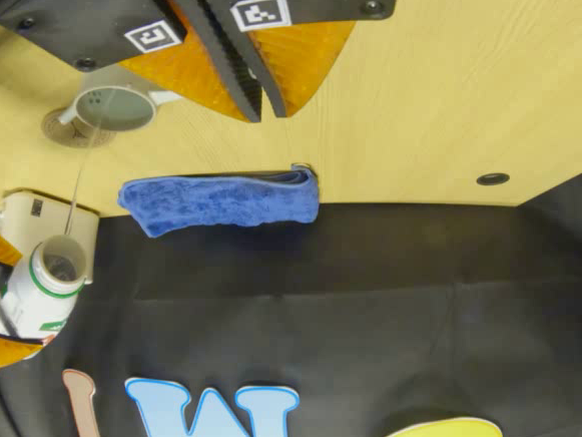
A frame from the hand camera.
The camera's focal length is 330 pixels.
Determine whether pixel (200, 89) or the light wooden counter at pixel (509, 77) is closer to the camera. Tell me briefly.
That's pixel (200, 89).
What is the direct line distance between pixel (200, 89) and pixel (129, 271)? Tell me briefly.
About 641 millimetres, straight-line.
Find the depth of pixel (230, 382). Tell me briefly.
It's about 538 millimetres away.
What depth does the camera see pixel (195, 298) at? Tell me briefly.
The depth is 597 millimetres.
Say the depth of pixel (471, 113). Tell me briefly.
Roughly 284 millimetres.
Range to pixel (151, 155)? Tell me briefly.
Close to 409 millimetres.
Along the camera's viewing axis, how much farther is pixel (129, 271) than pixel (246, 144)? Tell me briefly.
239 millimetres farther.
